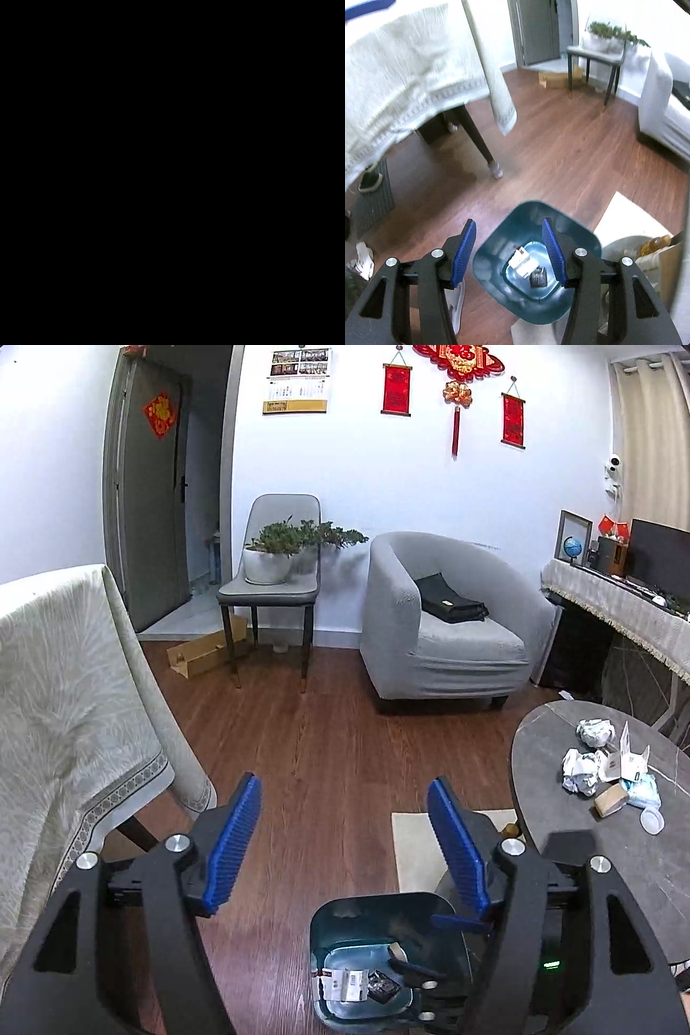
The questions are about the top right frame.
Query: Where along the depth axis is the spot at pixel (497,305), counting from the camera? Give it in centimetres. Answer in a sentence.
Result: The range from the camera to the spot at pixel (497,305) is 42.1 cm.
Query: Is distance camera to the white wrapper at pixel (522,261) smaller than 30 cm?
Result: no
Query: Which one is more distant from the lens: the spot at pixel (557,56) or the teal bin at pixel (493,254)? Answer in a sentence.
Result: From the camera's viewpoint, the farther of the spot at pixel (557,56) and the teal bin at pixel (493,254) is the spot at pixel (557,56).
Query: How far into the scene is the spot at pixel (429,115), counting from the camera? Give it in centimetres. Answer in a sentence.
Result: The distance between the lens and the spot at pixel (429,115) is 33.5 cm.
Query: The spot at pixel (600,140) or the spot at pixel (586,196): which one is nearer the camera? Answer in a sentence.
Result: Of the spot at pixel (600,140) and the spot at pixel (586,196), the lower depth value goes to the spot at pixel (586,196).
Query: Could you estimate how far the spot at pixel (571,252) is from the camera? Give it in centimetres. Answer in a sentence.
Result: Looking through the camera, the spot at pixel (571,252) is about 7.9 cm away.
Query: Guess how far the spot at pixel (513,132) is from the lens. Give it in centimetres. Answer in a sentence.
Result: Seen from the camera, the spot at pixel (513,132) lies at a depth of 96.2 cm.
